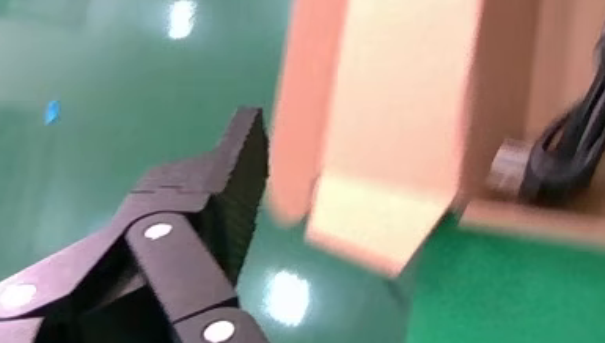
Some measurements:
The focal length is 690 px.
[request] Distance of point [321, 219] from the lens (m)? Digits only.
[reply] 0.495
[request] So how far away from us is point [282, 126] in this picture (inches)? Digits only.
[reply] 20.9
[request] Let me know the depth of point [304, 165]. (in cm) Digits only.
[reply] 51.7
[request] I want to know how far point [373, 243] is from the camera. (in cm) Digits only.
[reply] 43.3
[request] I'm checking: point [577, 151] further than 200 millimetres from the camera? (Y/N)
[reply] Y
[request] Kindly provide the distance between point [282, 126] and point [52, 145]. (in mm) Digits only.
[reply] 398
